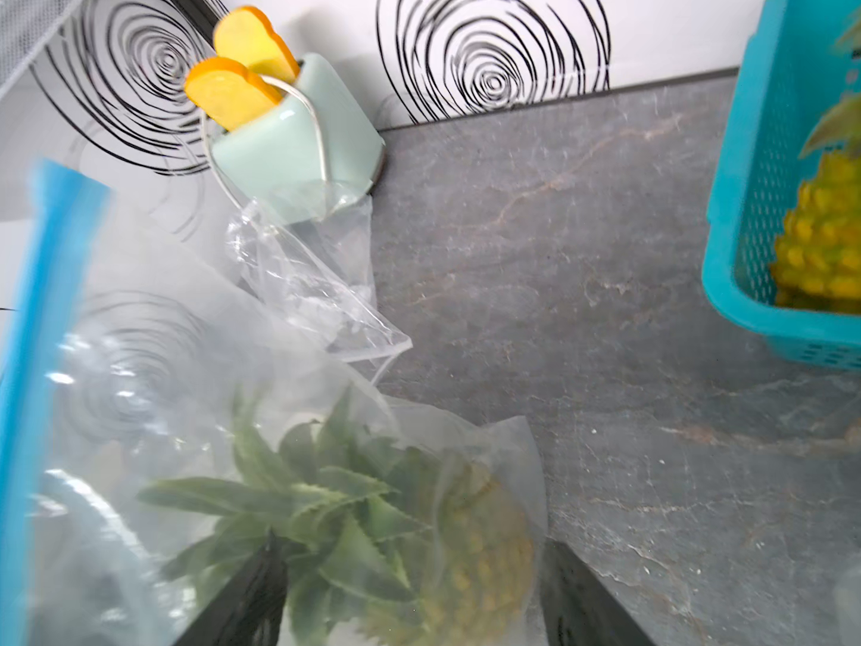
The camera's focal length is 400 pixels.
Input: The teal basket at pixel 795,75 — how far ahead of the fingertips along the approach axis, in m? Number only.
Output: 0.263
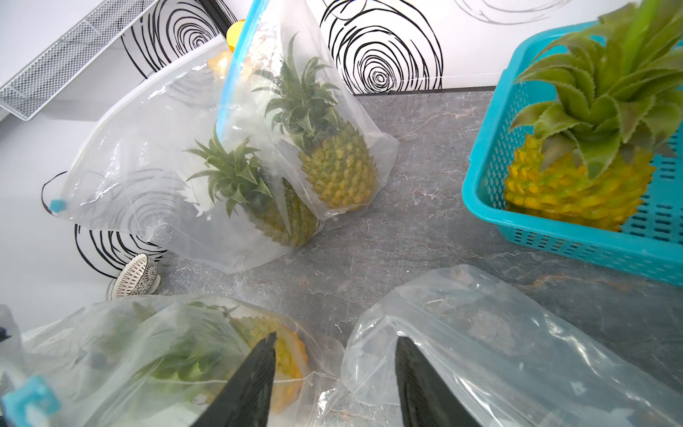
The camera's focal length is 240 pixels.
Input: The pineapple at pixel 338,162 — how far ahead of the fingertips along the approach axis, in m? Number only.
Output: 0.271
